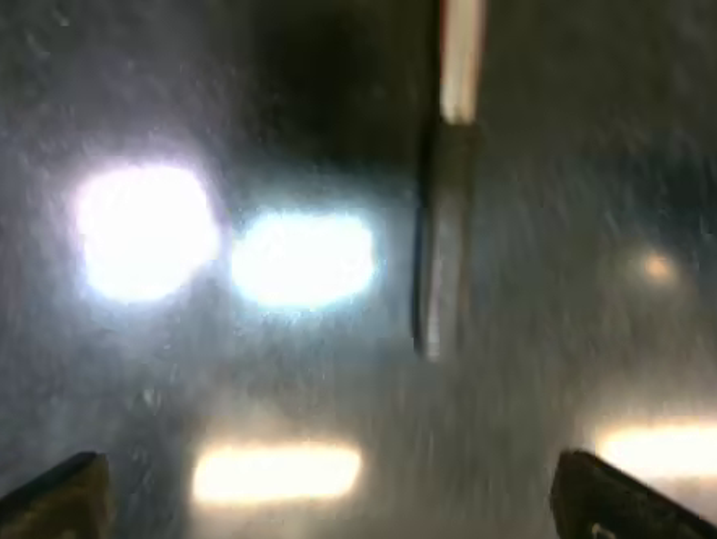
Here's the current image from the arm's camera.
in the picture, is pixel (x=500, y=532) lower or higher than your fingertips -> Pixel (x=500, y=532) is lower in the picture.
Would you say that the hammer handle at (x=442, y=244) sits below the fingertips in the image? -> No.
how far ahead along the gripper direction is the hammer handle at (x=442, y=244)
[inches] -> About 4.1in along the axis.
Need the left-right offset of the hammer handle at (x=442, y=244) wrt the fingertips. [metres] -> From here, 0.037m right.
